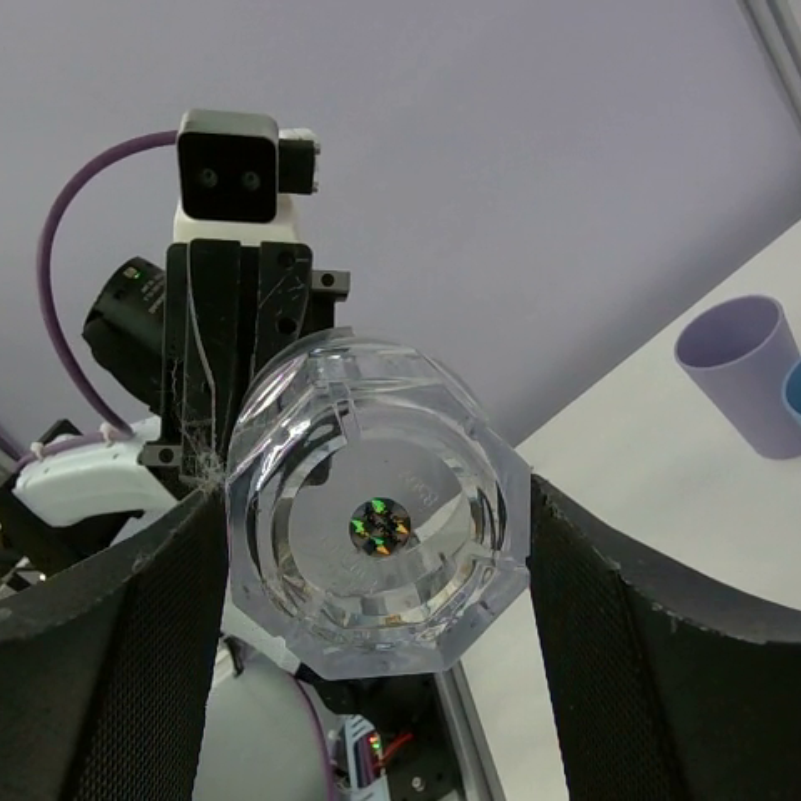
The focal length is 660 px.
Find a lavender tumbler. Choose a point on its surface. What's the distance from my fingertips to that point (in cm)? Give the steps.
Where the fingertips would meet: pixel (378, 493), depth ≈ 14.9 cm
Lavender tumbler: pixel (715, 342), depth ≈ 57.1 cm
Ahead = object depth - fingertip depth = 57.1 - 14.9 = 42.2 cm
Right of the fingertips ≈ 29.0 cm
Down from the fingertips ≈ -7.3 cm
Straight-line distance = sqrt(ahead^2 + right^2 + down^2) = sqrt(42.2^2 + 29.0^2 + (-7.3)^2) = 51.7 cm
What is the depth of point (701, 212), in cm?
82.0
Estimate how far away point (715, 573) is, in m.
0.526
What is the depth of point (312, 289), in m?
0.286
